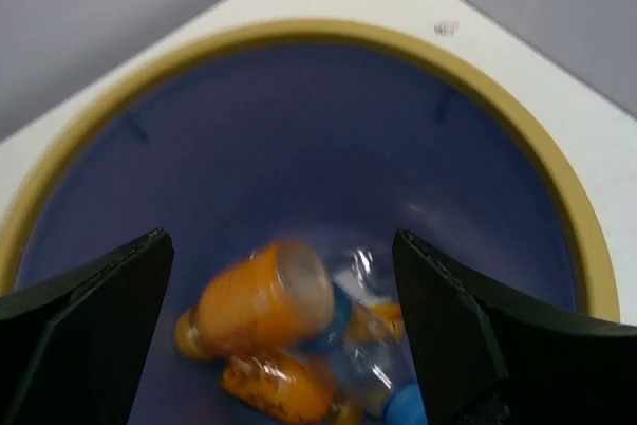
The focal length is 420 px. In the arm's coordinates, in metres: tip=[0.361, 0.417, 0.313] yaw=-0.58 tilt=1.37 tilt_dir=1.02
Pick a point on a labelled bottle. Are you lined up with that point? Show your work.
Labelled bottle: pixel (276, 384)
Where the gripper would land, going straight down: (332, 345)
Offset right in the picture ≈ -0.041 m
Offset up in the picture ≈ -0.038 m
Picture right, in the arm's axes = (cos(yaw), sin(yaw)) = (cos(-0.58), sin(-0.58)) = (0.836, -0.548)
Picture up, in the arm's axes = (-sin(yaw), cos(yaw)) = (0.548, 0.836)
Move = offset right * picture right + offset up * picture up = -0.041 * (0.836, -0.548) + (-0.038) * (0.548, 0.836) = (-0.055, -0.009) m
New position = tip + move = (0.361, 0.417) + (-0.055, -0.009) = (0.306, 0.408) m
Length of the move = sqrt((-0.055)^2 + (-0.009)^2) = 0.056 m
Lined up (within 0.02 m)? 0.056 >= 0.02, so no
